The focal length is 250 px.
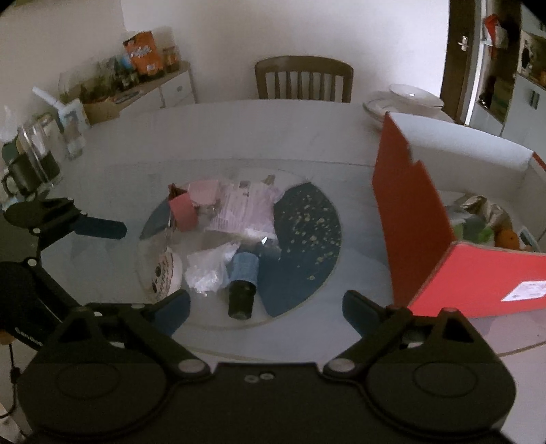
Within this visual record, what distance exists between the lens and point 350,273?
24.4cm

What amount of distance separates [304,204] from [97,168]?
0.463 m

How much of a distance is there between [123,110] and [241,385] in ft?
3.178

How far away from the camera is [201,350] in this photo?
201mm

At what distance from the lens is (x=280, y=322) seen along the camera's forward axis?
215mm

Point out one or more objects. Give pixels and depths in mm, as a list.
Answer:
- blue label [243,283]: 220 mm

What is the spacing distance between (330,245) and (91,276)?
29.6 centimetres

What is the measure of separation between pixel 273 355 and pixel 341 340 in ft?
0.194

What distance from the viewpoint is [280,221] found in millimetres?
300

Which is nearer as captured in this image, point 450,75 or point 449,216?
point 449,216

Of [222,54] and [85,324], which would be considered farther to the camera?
[222,54]

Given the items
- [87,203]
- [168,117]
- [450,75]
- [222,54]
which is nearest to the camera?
[87,203]

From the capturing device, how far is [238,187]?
275mm

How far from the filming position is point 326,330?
0.675 feet

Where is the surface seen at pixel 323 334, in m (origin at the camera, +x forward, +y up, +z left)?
(0.204, -0.088, -0.048)

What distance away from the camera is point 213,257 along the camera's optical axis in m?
0.234

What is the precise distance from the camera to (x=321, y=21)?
83.8 centimetres

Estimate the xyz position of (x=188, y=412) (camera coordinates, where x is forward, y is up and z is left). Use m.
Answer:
(0.040, -0.036, 0.016)
